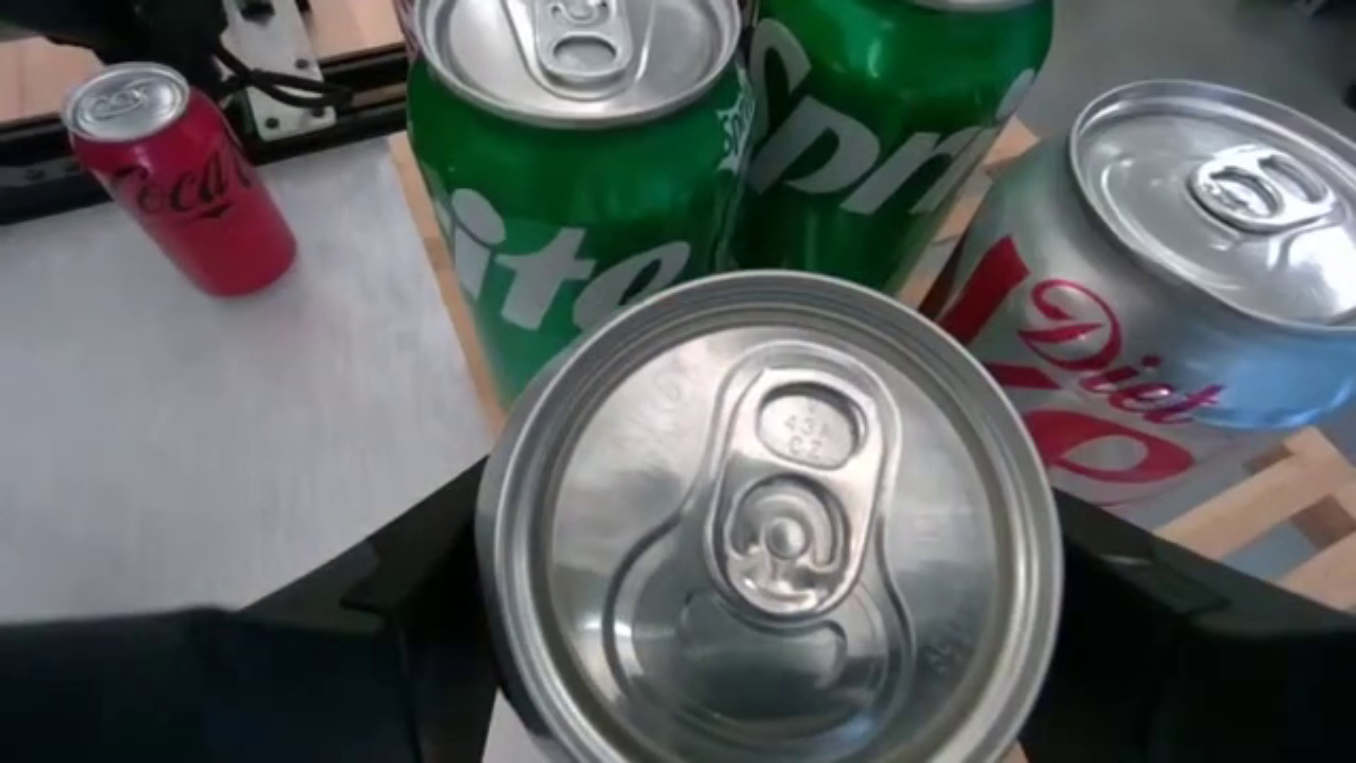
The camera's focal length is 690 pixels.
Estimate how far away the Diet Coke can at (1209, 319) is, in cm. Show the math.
Real size ≈ 5.7 cm
Opposite edges: (1068, 134), (1296, 432)
Apparent size = sqrt((1296 - 1068)^2 + (432 - 134)^2) = 375 px
Distance from the camera = focal length * real size / apparent size = 690 * 5.7 / 375 = 10.5 cm
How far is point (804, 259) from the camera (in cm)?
18.3
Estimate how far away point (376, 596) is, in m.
0.063
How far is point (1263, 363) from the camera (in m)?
0.097
